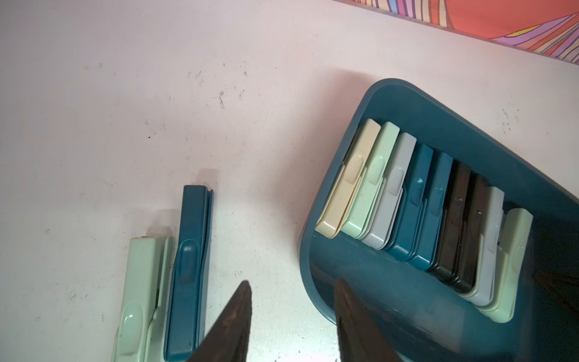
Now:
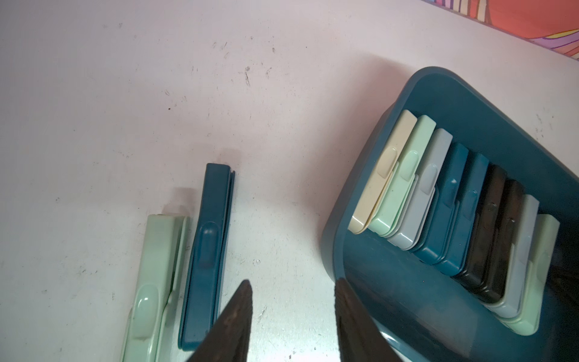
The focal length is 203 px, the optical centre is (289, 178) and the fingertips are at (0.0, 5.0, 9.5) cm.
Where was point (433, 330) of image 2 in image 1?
[415, 324]
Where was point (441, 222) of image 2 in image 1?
[410, 220]
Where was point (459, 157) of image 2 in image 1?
[424, 157]
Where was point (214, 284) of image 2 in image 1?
[195, 298]
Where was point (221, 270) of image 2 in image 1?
[202, 284]
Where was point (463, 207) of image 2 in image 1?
[430, 204]
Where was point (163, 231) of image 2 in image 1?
[145, 252]
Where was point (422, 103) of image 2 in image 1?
[383, 111]
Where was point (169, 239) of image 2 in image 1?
[151, 259]
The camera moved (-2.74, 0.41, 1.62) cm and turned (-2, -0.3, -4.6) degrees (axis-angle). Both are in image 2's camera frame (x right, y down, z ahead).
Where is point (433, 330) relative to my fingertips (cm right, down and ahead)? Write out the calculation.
Same point in image 1: (415, 324)
Lens distortion: small
Without the rotation = (415, 324) rotated by (2, 0.3, 4.6) degrees = (402, 323)
Disparity in x = 402 - 433 = -31 px
Pixels from centre = 402 - 289 = 113 px
Depth = (focal length * move right - pixels from centre * move ahead) / disparity = (203 * (-2.74) - 113 * 1.62) / (-31) = (-556.22 - 183.06) / (-31) = -739.28 / (-31) = 23.8 cm
Right of the camera ≈ 17.0 cm
Down from the camera ≈ 16.8 cm
From the fingertips = (right, down, depth) - fingertips = (17.0, 16.8, 23.8) - (0.0, 5.0, 9.5) = (17.0, 11.8, 14.3) cm
Between the fingers? no
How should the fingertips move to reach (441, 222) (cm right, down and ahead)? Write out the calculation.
Same point in image 1: (410, 220)
Lens distortion: small
Without the rotation = (410, 220) rotated by (2, 0.3, 4.6) degrees = (407, 222)
Disparity in x = 407 - 441 = -34 px
Pixels from centre = 407 - 289 = 118 px
Depth = (focal length * move right - pixels from centre * move ahead) / disparity = (203 * (-2.74) - 118 * 1.62) / (-34) = (-556.22 - 191.16) / (-34) = -747.38 / (-34) = 22.0 cm
Right of the camera ≈ 16.5 cm
Down from the camera ≈ 4.5 cm
From the fingertips = (right, down, depth) - fingertips = (16.5, 4.5, 22.0) - (0.0, 5.0, 9.5) = (16.5, -0.5, 12.5) cm
Between the fingers? no
